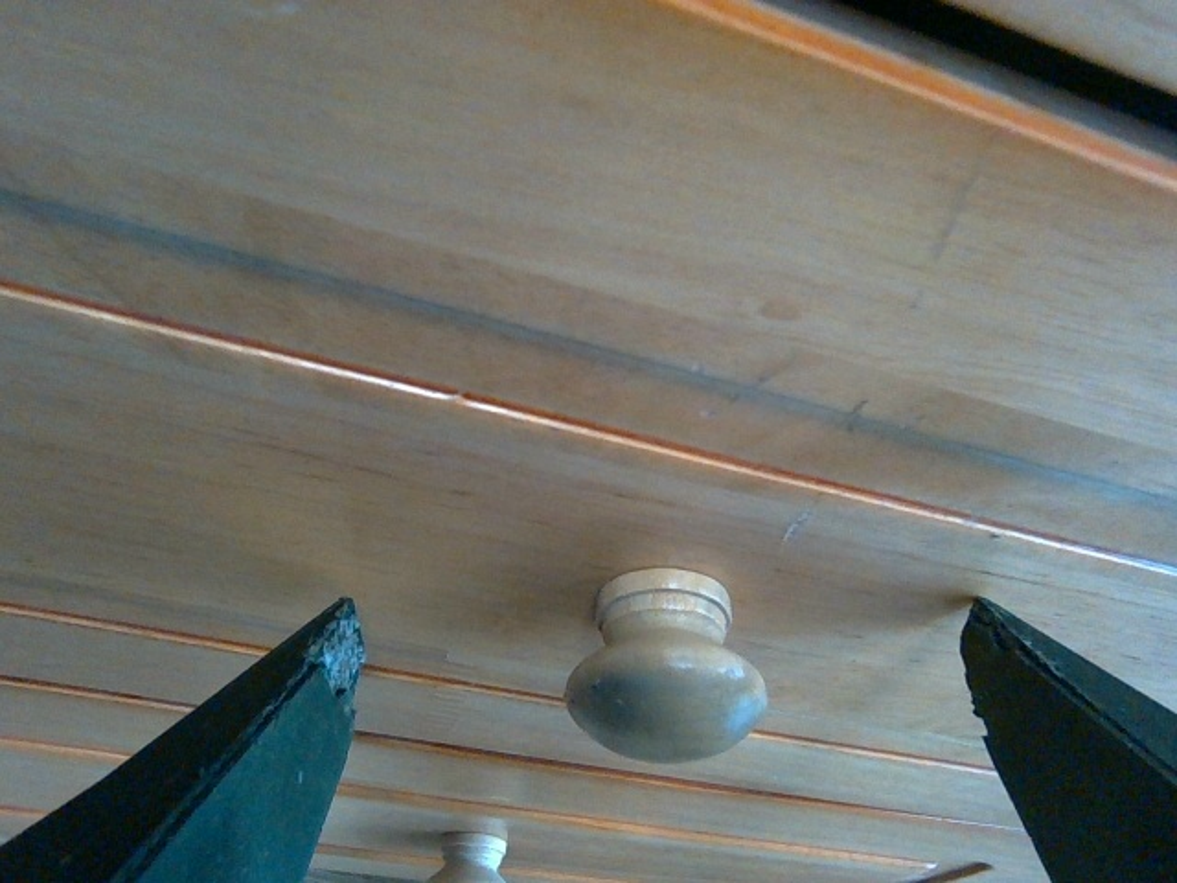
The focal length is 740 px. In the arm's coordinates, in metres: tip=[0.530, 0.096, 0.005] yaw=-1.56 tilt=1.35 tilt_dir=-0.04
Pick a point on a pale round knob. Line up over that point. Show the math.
Pale round knob: pixel (664, 674)
Where the gripper would land: (647, 614)
Offset right in the picture ≈ -0.001 m
Offset up in the picture ≈ -0.014 m
Picture right, in the arm's axes = (cos(yaw), sin(yaw)) = (cos(-1.56), sin(-1.56)) = (0.011, -1.000)
Picture up, in the arm's axes = (-sin(yaw), cos(yaw)) = (1.000, 0.011)
Move = offset right × picture right + offset up × picture up = -0.001 × (0.011, -1.000) + (-0.014) × (1.000, 0.011) = (-0.014, 0.001) m
Target = tip + move = (0.530, 0.096) + (-0.014, 0.001) = (0.516, 0.097) m
Length of the move = √((-0.014)² + 0.001²) = 0.014 m
Lined up before moving (within 0.02 m)? 0.014 < 0.02, so yes
